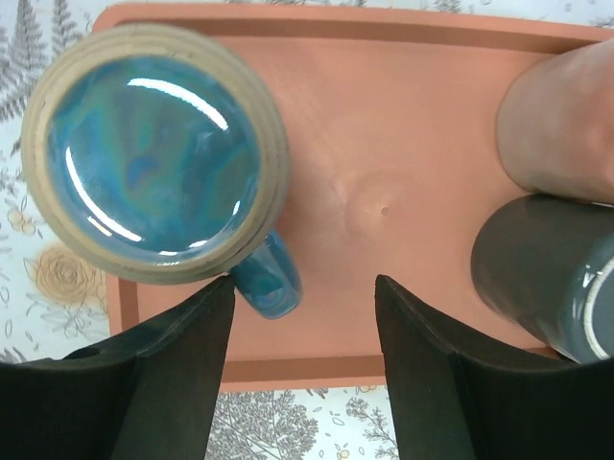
Q: Is the light blue mug's width bigger than 5 cm? (yes/no)
A: Yes
